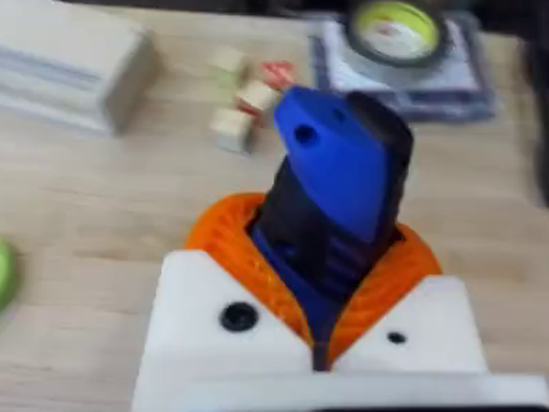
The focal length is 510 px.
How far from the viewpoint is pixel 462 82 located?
0.512 m

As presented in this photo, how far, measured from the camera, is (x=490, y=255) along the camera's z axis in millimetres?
460

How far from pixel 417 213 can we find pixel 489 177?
0.087 m

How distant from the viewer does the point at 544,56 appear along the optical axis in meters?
0.508

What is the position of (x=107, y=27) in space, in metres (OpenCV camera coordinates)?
(-0.169, -0.182, 0.528)

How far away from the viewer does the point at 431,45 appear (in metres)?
0.503

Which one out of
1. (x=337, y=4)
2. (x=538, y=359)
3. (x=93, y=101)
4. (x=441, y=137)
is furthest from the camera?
(x=337, y=4)

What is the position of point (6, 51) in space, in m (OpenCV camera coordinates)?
(-0.262, -0.152, 0.517)

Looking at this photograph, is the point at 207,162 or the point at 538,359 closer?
the point at 538,359

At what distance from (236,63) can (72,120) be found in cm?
17.4

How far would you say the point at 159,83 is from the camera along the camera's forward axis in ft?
1.840

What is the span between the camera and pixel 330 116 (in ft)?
0.522

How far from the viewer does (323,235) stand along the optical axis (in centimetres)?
17.2

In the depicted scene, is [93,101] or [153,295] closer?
[153,295]

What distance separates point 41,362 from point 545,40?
1.839ft

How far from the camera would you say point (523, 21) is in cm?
183.2

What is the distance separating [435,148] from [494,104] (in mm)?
73

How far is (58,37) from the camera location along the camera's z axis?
522 millimetres

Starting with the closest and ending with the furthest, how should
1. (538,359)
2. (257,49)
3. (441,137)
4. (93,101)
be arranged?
(538,359) → (93,101) → (441,137) → (257,49)

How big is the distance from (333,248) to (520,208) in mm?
378

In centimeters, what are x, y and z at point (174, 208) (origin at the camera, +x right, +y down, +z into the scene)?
(-9.2, 0.2, 48.8)

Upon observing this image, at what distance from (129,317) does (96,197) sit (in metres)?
0.123

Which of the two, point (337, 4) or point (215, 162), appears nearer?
point (215, 162)
